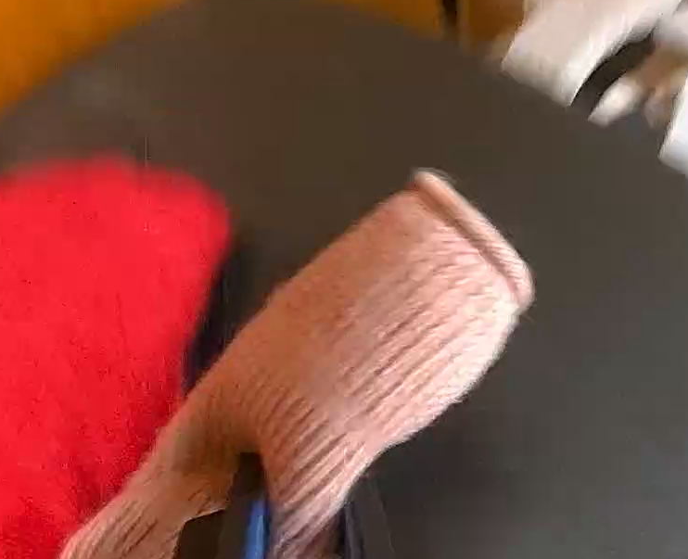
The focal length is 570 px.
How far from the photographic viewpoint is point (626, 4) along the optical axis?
0.43 metres

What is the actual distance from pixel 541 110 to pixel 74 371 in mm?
295

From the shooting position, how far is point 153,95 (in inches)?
16.83

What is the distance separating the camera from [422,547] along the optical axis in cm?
20.5

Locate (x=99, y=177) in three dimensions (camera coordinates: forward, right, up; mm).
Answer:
(236, -107, 47)

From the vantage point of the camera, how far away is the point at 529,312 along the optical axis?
0.26m

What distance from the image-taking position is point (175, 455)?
122 millimetres

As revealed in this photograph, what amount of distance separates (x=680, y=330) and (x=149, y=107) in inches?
15.38

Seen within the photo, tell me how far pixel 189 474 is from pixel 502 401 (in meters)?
0.15

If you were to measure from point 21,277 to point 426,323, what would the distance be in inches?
6.78

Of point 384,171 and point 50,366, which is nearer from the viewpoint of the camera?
point 50,366

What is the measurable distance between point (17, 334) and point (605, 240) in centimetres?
27.0

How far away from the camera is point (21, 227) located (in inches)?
8.69

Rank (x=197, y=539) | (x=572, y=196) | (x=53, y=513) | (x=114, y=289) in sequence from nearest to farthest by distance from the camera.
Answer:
(x=197, y=539), (x=53, y=513), (x=114, y=289), (x=572, y=196)

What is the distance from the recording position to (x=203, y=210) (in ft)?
0.78

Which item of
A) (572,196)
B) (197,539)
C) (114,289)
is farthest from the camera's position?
(572,196)

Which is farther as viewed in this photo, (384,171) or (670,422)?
(384,171)

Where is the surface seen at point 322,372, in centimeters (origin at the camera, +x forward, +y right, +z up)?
(11.2, -0.4, -1.8)

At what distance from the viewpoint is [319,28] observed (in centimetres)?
43.5

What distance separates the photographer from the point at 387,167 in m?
0.33

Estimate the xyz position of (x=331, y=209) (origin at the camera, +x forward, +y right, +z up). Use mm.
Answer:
(315, -7, 38)

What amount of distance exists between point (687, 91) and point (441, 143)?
25.3cm

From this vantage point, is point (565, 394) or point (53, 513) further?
point (565, 394)
